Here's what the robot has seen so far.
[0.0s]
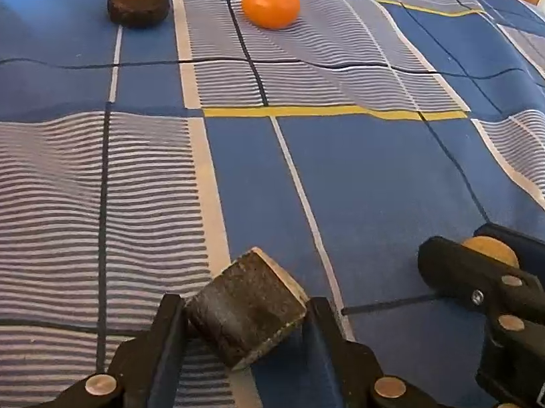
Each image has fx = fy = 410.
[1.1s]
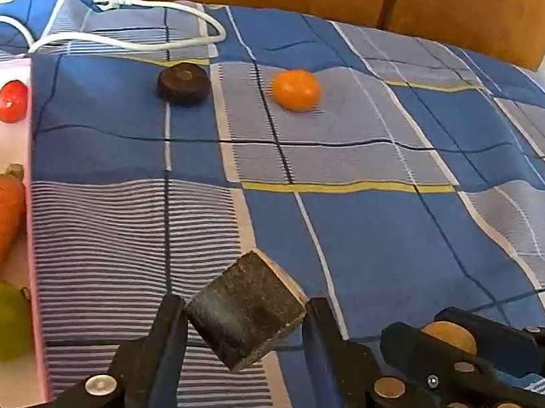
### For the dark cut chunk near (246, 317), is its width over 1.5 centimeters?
yes

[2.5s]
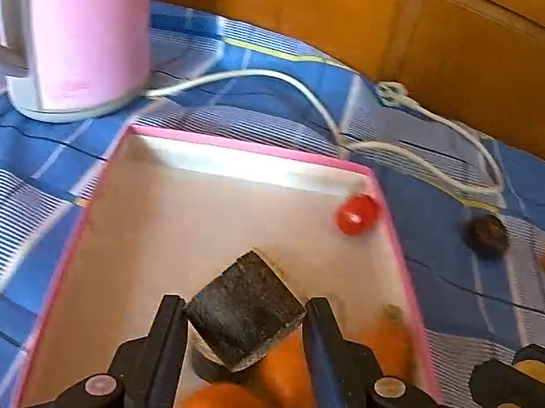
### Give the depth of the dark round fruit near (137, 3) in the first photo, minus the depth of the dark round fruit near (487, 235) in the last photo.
-6.0 centimeters

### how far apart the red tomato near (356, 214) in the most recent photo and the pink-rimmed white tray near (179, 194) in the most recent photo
12.0 centimeters

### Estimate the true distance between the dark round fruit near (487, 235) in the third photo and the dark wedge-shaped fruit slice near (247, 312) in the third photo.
27.3 centimeters

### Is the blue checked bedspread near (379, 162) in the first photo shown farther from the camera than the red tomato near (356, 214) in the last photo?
no

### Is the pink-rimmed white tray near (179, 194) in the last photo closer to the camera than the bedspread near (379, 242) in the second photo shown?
no

